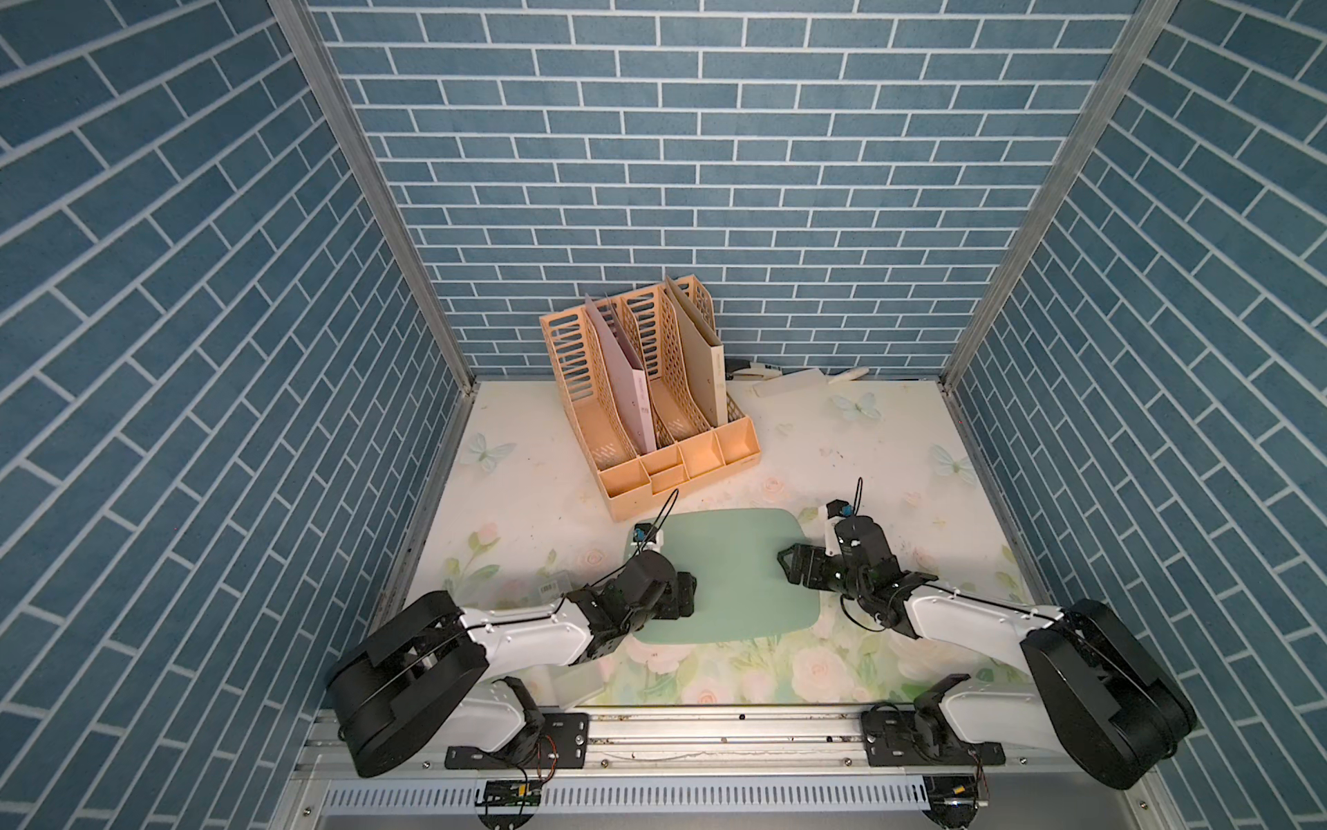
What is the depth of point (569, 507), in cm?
101.3
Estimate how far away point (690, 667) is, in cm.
82.3
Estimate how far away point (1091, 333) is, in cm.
84.7
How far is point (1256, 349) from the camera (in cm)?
59.4
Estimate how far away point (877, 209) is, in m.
0.948
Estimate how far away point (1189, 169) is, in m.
0.683
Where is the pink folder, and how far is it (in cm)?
(629, 379), 83.1 cm
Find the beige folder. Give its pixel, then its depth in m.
(707, 356), 0.880 m
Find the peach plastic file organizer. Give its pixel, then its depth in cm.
(641, 371), 82.4 cm
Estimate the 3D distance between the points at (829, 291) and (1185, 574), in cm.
73.0
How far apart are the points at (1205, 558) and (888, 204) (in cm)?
71.0
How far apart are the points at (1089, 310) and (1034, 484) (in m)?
0.337
